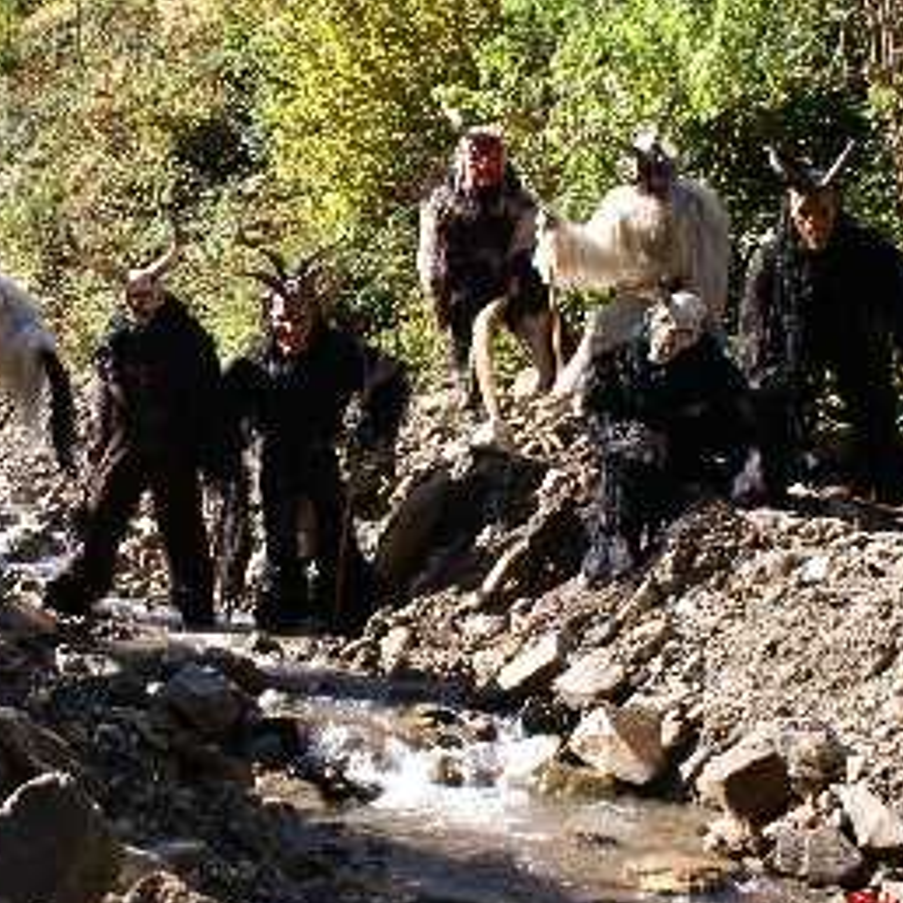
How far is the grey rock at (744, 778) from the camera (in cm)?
622.7
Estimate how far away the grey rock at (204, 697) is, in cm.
655.1
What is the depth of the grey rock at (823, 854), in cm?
575.0
